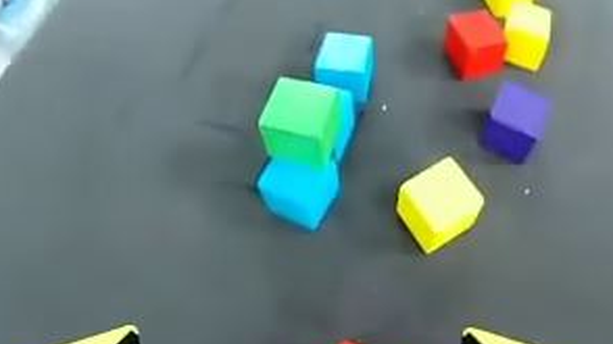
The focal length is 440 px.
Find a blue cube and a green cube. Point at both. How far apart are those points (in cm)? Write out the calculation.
Blue cube: at (345, 65), depth ≈ 24.7 cm
Green cube: at (303, 113), depth ≈ 20.0 cm
Difference in the image plane ≈ 4.3 cm
Depth difference = 24.7 - 20.0 = 4.7 cm
Total distance = √(difference in the image plane² + depth difference²) = √(4.3² + 4.7²) = 6.4 cm
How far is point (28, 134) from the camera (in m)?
0.31
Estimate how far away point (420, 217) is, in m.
0.20
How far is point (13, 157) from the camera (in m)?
0.30
